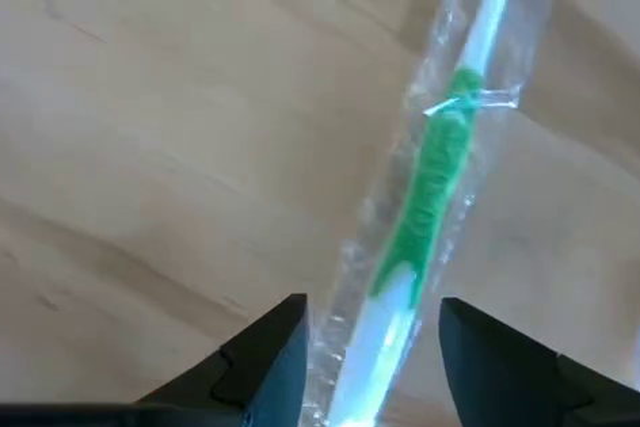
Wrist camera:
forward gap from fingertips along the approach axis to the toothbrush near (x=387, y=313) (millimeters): 13
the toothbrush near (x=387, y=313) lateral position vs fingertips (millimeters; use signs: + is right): 4
